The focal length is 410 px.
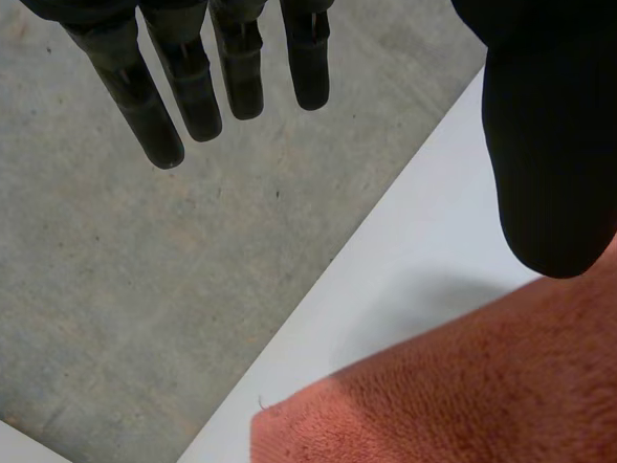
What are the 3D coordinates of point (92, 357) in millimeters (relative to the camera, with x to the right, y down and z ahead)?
(-232, 136, 442)

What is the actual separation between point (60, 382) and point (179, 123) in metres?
0.306

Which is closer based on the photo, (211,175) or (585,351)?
(585,351)

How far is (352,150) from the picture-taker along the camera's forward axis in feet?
1.609

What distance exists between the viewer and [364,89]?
19.28 inches

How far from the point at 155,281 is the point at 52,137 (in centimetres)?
18.2

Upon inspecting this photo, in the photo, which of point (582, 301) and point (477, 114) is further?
point (477, 114)

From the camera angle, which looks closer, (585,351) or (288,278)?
(585,351)

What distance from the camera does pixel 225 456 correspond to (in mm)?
351

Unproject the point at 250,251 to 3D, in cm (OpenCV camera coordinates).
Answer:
(-6.6, 2.3, 47.1)

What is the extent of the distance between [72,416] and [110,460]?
0.064 meters

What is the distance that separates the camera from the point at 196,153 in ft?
1.488

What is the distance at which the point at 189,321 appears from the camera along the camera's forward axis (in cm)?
46.1

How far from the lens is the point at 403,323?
0.256 meters

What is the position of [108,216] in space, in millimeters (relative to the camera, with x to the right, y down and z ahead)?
(-213, -16, 438)

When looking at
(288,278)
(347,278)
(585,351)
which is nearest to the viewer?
(585,351)

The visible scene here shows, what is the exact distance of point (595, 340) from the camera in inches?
5.54

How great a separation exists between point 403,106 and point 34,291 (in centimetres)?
46.3

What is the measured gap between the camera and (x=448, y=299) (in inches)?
9.14

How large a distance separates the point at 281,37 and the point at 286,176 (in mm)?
159

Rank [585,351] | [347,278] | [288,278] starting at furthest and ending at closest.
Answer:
1. [288,278]
2. [347,278]
3. [585,351]

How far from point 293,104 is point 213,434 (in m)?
0.367

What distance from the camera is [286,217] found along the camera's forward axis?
1.567ft
